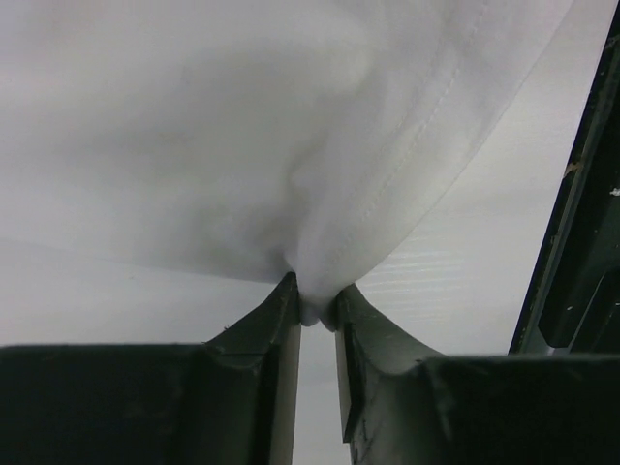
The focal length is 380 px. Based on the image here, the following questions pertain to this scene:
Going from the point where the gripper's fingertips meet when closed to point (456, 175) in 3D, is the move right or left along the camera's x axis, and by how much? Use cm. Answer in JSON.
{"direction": "right", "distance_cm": 4.4}

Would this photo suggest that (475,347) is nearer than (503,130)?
No

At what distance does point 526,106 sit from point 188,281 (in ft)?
0.430

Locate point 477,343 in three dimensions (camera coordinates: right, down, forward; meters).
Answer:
(0.074, 0.050, 0.171)

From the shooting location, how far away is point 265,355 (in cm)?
6.8

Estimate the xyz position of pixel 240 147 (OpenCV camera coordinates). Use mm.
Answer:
(-23, -26, 116)

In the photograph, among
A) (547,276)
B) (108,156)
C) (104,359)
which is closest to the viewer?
(104,359)

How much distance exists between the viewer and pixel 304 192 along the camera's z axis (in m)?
0.124

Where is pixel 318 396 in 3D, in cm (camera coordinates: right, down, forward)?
(0.2, 8.6, 19.9)

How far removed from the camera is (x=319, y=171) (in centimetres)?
11.9

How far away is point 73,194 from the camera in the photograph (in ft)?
0.414

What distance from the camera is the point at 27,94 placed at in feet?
0.350

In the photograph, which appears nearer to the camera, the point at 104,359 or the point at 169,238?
the point at 104,359

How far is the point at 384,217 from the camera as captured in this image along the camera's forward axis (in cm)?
12.8

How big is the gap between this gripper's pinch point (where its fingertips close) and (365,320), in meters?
0.057

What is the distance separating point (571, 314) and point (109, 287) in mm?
192

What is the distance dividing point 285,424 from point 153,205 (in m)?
0.085

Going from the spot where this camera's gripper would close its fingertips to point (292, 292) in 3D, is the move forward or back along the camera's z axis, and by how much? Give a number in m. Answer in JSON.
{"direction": "back", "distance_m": 0.031}

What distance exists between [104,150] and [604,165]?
0.159m

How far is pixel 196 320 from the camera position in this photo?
0.536 ft

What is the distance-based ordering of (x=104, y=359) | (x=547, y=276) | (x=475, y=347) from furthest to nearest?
(x=475, y=347)
(x=547, y=276)
(x=104, y=359)

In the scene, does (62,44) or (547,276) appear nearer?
(62,44)

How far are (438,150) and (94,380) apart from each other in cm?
10.7

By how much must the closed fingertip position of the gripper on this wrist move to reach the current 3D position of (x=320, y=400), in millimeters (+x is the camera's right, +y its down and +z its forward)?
(2, 70, 52)

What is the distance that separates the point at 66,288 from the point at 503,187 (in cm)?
17.0

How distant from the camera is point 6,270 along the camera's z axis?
0.148 metres

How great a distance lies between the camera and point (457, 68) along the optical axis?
0.334ft
